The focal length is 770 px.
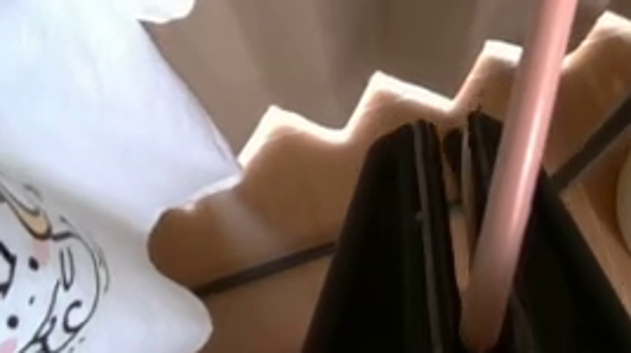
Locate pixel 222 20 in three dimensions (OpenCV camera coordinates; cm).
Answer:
(-10.1, -17.5, 87.5)

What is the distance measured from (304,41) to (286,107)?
33.5 cm

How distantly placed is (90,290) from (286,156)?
28.35 inches

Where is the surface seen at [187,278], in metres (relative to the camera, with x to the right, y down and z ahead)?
(-0.193, 0.156, 1.211)

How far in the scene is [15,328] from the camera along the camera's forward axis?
18.59 inches

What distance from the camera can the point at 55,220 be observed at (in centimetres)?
53.1

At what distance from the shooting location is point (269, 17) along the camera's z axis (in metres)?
0.855

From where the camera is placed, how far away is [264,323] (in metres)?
1.184

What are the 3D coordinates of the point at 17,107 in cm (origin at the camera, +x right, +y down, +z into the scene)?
(-18.1, -4.3, 49.3)

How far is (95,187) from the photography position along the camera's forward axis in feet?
2.147

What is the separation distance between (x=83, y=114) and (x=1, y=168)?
0.276 feet

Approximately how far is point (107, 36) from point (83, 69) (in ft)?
0.088

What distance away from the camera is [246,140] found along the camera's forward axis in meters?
1.208

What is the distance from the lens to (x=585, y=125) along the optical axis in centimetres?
123.7

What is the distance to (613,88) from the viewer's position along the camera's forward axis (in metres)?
1.255

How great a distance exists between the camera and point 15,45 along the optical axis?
1.500ft

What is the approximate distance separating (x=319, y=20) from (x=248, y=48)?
0.689 feet
